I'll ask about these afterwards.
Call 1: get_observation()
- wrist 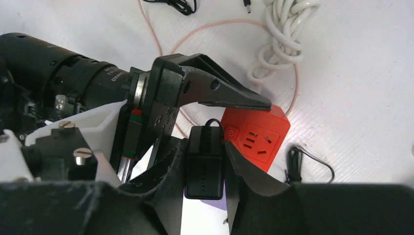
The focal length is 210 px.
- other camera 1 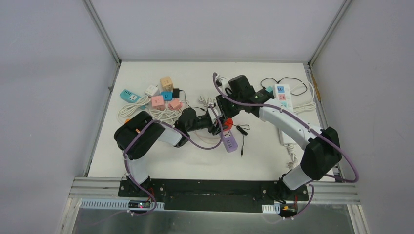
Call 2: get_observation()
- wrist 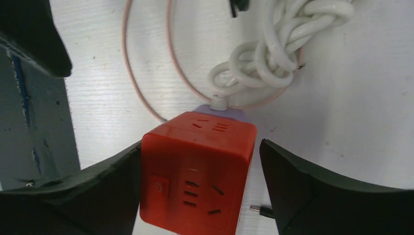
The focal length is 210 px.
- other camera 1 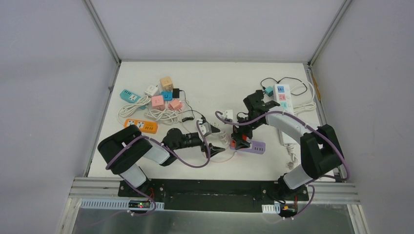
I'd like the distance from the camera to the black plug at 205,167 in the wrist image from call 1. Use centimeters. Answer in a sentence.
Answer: The depth is 12.5 cm.
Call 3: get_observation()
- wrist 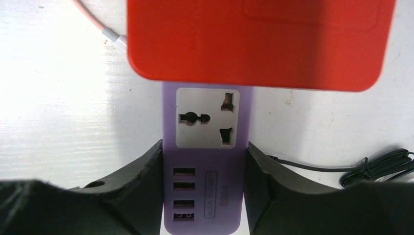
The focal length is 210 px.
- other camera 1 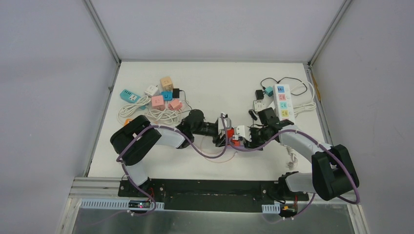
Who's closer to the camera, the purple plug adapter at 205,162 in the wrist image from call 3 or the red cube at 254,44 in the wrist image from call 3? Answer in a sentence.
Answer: The red cube is closer to the camera.
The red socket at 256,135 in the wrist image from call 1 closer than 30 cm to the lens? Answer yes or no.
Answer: yes
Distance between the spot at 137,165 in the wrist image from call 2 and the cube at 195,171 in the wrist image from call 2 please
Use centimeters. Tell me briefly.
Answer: About 3.6 cm.
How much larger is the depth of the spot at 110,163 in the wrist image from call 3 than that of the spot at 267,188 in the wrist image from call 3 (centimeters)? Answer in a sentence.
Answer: Depth difference is 6.9 cm.
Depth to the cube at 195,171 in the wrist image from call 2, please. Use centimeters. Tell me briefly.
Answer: 11.1 cm.
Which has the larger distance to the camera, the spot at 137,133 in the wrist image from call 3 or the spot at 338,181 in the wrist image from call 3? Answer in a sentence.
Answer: It would be the spot at 338,181 in the wrist image from call 3.
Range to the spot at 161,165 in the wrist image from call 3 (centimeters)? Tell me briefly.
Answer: About 11.9 cm from the camera.
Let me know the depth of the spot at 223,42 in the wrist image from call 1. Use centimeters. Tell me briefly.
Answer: Somewhere near 27.1 cm.
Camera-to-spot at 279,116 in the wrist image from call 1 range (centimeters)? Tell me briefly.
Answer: About 19.1 cm.
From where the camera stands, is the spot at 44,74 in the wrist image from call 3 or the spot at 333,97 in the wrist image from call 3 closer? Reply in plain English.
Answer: Looks like the spot at 44,74 in the wrist image from call 3.
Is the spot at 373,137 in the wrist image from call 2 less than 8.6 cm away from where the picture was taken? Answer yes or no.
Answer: no
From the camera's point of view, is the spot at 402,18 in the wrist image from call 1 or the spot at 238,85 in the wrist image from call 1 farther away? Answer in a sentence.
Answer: The spot at 402,18 in the wrist image from call 1 is deeper.
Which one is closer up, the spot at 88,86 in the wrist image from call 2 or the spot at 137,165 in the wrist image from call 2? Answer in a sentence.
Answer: The spot at 137,165 in the wrist image from call 2 is the nearer one.
